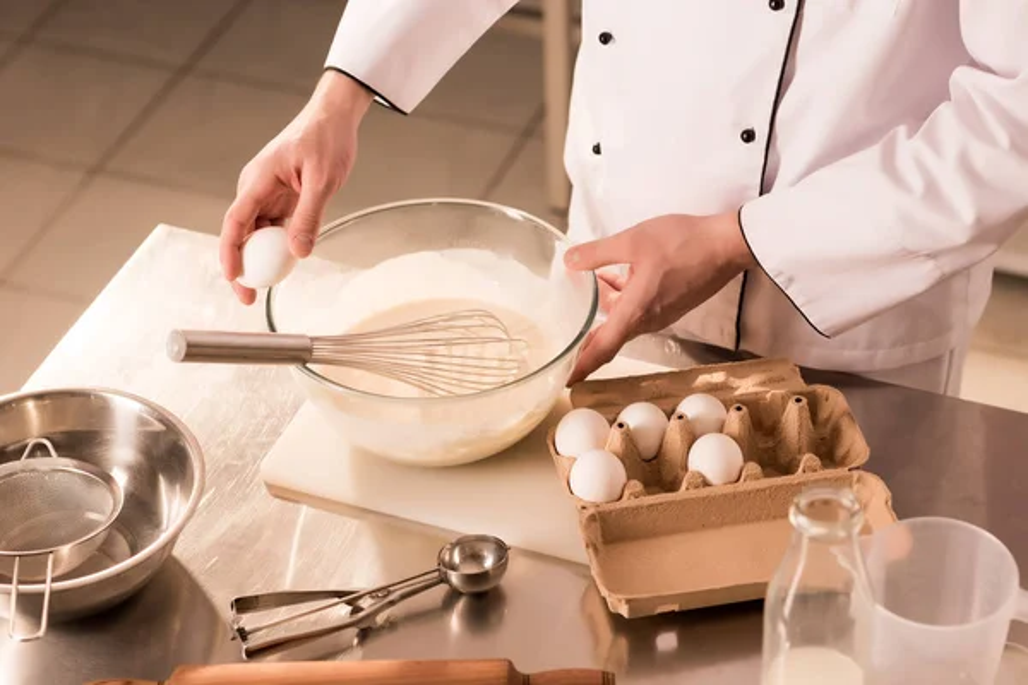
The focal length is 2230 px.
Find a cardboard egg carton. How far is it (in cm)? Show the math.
Position in the image: (699, 514)
Endpoints: (590, 562), (847, 408)
Size in pixels = sqrt((847 - 590)^2 + (562 - 408)^2) = 300 px
Physical size: about 22.4 cm
Distance = focal length * physical size / size in pixels = 2230 * 22.4 / 300 = 166.5 cm
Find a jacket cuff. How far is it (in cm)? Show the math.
Position in the image: (370, 89)
Endpoints: (326, 67), (408, 113)
Size in pixels = sqrt((408 - 326)^2 + (113 - 67)^2) = 94 px
Physical size: about 8.5 cm
Distance = focal length * physical size / size in pixels = 2230 * 8.5 / 94 = 201.6 cm
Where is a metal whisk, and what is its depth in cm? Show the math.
Position in the image: (381, 351)
Endpoints: (168, 345), (525, 351)
Size in pixels = sqrt((525 - 168)^2 + (351 - 345)^2) = 357 px
Physical size: about 28.3 cm
Distance = focal length * physical size / size in pixels = 2230 * 28.3 / 357 = 176.8 cm
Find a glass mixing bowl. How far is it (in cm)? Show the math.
Position in the image: (437, 274)
Endpoints: (269, 319), (595, 315)
Size in pixels = sqrt((595 - 269)^2 + (319 - 315)^2) = 326 px
Physical size: about 27.5 cm
Distance = focal length * physical size / size in pixels = 2230 * 27.5 / 326 = 188.1 cm
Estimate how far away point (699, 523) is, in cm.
166.8
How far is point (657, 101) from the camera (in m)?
1.923
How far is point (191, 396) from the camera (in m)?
1.865
